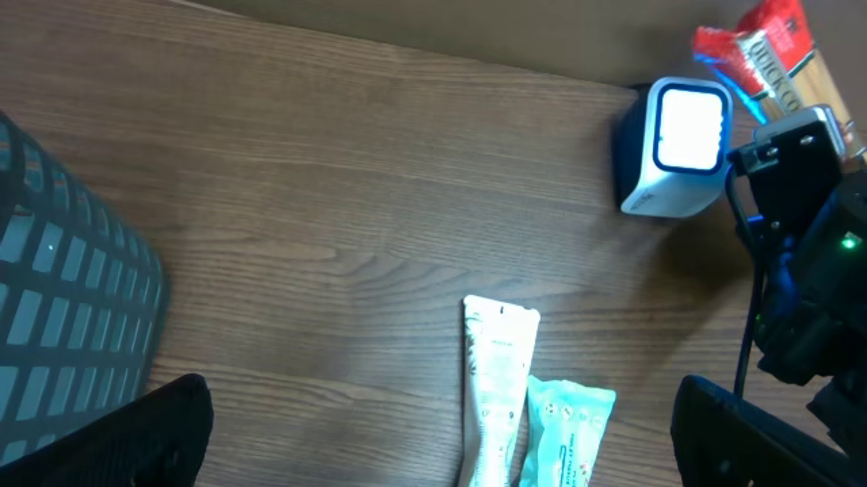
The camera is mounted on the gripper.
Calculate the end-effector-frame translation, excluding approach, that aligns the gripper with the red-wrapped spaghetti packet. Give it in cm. Right by 25.1 centimeters / up by 5.3 centimeters
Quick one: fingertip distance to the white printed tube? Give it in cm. 33.1 centimeters
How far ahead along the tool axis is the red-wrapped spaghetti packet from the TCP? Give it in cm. 28.8 centimeters
